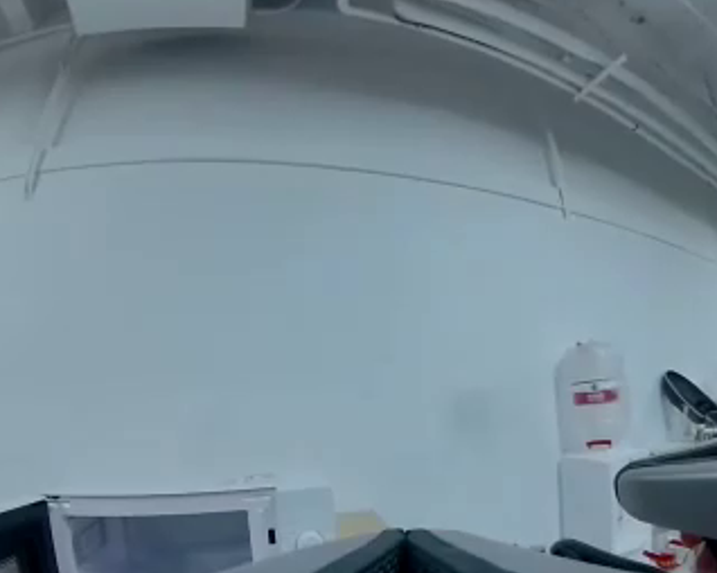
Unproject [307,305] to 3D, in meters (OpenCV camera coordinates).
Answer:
(-0.184, 0.067, 1.241)

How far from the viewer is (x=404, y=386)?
1202mm

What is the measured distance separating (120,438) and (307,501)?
3.024 ft

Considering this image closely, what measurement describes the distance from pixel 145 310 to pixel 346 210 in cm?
84.0

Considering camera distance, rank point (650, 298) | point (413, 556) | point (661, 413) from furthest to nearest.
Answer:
point (650, 298)
point (661, 413)
point (413, 556)

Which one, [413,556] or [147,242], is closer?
[413,556]

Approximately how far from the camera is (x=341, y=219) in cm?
140.1

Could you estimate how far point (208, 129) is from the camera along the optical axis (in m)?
1.441

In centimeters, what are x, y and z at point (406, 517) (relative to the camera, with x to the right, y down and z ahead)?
(16.1, 81.5, 101.7)

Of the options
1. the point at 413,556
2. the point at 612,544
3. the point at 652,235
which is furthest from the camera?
the point at 652,235

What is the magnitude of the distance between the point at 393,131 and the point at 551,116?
1279 mm

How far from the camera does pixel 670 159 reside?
2.558 metres

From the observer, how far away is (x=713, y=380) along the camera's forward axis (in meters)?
1.702

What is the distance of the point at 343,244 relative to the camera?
1.363m

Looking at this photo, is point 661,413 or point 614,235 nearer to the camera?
point 661,413

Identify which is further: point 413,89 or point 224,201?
point 413,89

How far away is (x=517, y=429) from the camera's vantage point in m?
1.231

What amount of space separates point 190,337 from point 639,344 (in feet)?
7.368

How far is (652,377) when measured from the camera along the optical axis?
5.014ft

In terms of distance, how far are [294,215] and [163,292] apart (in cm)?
56.0

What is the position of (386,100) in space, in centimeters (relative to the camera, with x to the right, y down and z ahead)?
(12.8, -96.8, 173.1)

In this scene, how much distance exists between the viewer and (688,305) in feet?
6.112

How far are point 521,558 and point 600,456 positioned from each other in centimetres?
145.7
